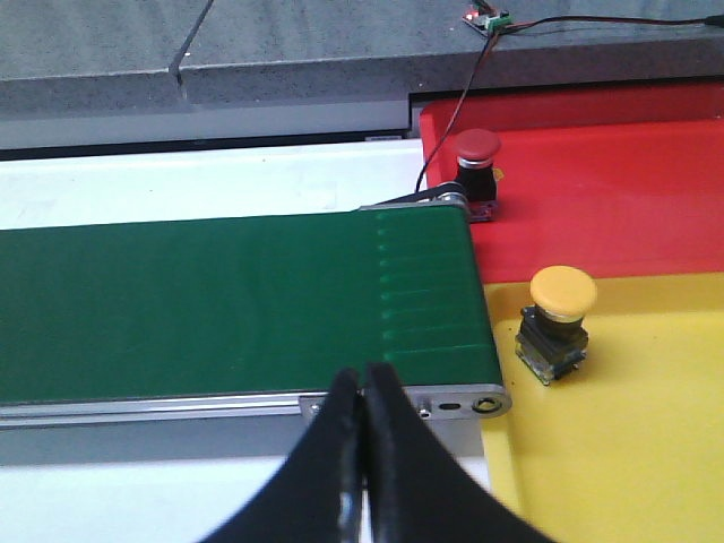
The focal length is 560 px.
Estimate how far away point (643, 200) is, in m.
0.49
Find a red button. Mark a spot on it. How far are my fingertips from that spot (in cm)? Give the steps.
Where the fingertips would meet: at (372, 411), depth ≈ 11.7 cm
Red button: at (476, 144), depth ≈ 43.9 cm
Ahead = object depth - fingertip depth = 43.9 - 11.7 = 32.2 cm
Right of the fingertips ≈ 9.0 cm
Down from the fingertips ≈ -12.2 cm
Straight-line distance = sqrt(ahead^2 + right^2 + down^2) = sqrt(32.2^2 + 9.0^2 + (-12.2)^2) = 35.6 cm
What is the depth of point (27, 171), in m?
0.60
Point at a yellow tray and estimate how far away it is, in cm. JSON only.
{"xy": [609, 453], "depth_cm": 33.3}
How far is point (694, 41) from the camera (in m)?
0.50
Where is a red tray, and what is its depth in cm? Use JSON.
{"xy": [612, 186], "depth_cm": 50.8}
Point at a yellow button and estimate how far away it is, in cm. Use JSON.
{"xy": [561, 289], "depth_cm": 32.8}
